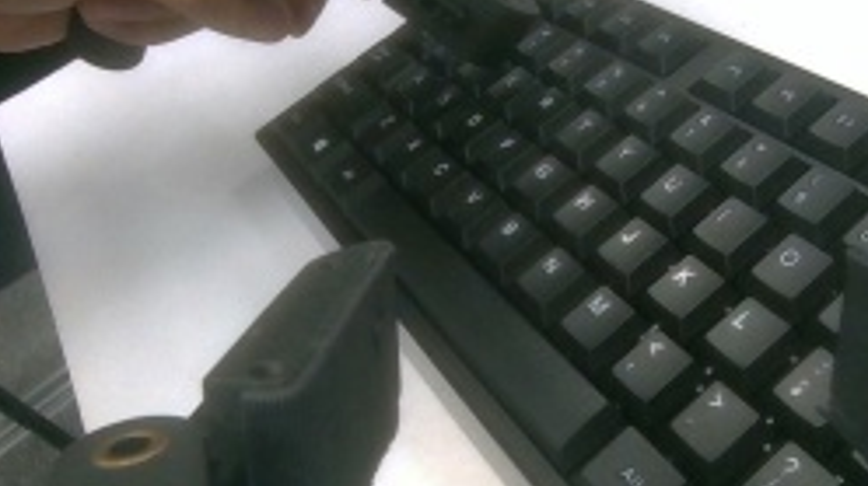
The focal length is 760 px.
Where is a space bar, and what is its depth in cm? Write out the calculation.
Position in the image: (537, 382)
Edges: (450, 343), (499, 294)
Span in the image = sqrt((499 - 450)**2 + (343 - 294)**2) = 69 px
Physical span ~ 1.7 cm
Depth = focal length * physical span / span in the image = 760 * 1.7 / 69 = 18.7 cm
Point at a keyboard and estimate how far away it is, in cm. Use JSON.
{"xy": [628, 183], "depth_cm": 20.2}
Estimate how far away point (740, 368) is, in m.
0.157
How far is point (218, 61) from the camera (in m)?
0.357
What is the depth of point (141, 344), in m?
0.249
